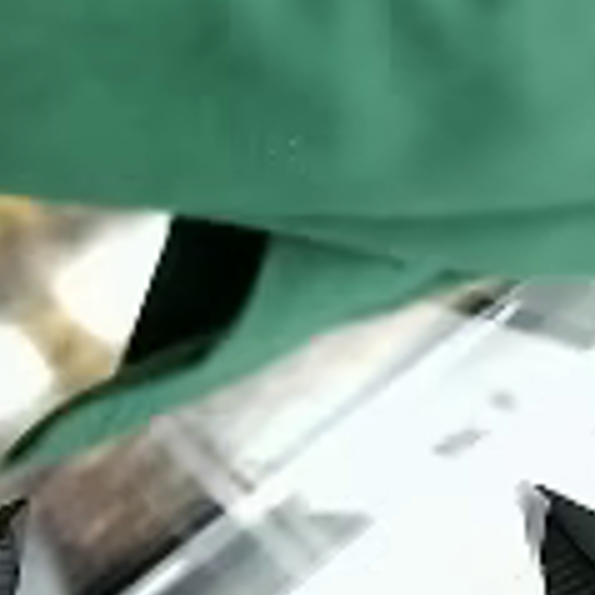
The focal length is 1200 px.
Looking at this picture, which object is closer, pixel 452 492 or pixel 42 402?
pixel 42 402

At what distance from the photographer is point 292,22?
0.247 meters

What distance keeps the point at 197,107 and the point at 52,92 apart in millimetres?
34

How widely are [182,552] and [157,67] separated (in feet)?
0.456

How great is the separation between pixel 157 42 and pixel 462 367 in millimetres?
160

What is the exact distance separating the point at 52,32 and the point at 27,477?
0.105 m

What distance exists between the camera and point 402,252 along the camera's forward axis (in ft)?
1.023

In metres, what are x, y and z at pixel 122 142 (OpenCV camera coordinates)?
(-0.034, -0.030, 0.237)

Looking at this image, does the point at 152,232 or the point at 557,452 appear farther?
the point at 557,452

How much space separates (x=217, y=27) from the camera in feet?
0.776

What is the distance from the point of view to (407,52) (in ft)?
0.889

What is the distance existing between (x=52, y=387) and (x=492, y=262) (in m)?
0.136

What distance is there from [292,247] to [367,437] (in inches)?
3.08

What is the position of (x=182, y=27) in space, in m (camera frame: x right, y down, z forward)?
(-0.022, -0.051, 0.231)

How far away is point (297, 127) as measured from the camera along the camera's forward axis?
0.862 feet

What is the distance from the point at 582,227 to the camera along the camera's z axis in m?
0.362

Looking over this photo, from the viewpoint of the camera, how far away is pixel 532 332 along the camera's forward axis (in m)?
0.366

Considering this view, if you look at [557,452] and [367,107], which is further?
[557,452]

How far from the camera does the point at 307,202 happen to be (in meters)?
0.278

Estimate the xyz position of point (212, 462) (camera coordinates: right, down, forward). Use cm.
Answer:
(-2.2, 4.2, 30.7)

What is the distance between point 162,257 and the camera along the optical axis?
262 mm
